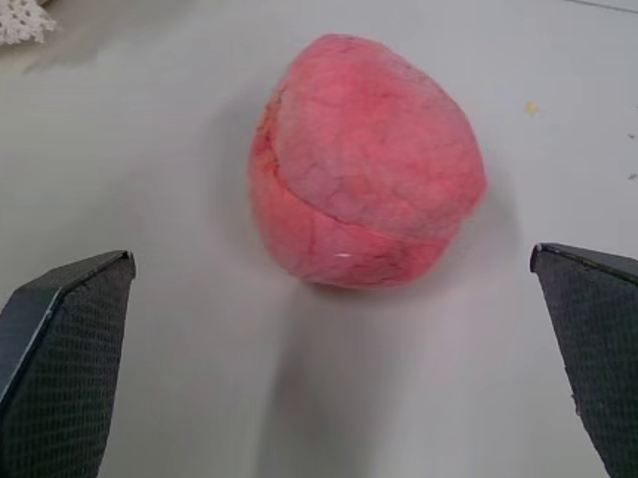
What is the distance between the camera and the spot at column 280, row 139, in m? Approximately 0.139m
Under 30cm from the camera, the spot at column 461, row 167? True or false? True
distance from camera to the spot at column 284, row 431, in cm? Approximately 13.1cm
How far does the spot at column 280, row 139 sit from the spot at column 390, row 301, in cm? Approximately 5.1cm
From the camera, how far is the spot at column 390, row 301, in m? Approximately 0.155m
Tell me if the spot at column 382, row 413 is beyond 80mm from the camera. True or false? True
